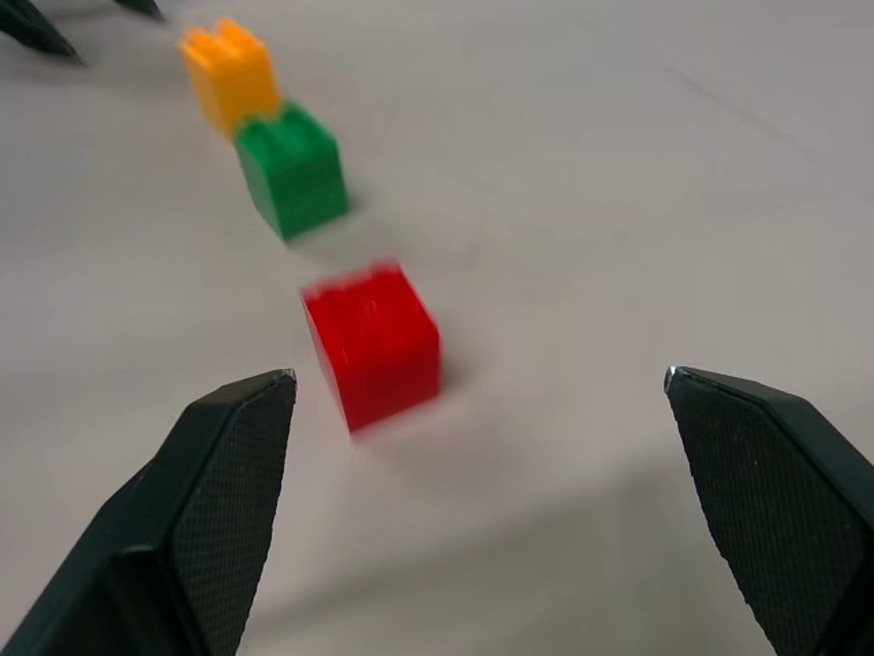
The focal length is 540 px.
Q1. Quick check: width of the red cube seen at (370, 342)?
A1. 3.3 centimeters.

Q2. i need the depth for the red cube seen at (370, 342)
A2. 15.1 centimeters.

